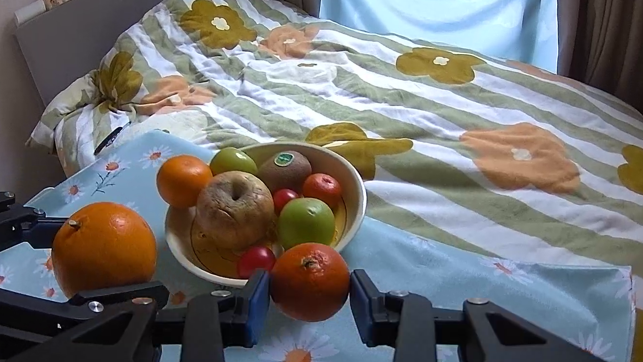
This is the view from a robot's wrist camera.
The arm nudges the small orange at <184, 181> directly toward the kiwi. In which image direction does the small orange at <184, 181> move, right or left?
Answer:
Right.
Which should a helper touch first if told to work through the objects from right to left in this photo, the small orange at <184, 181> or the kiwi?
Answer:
The kiwi.
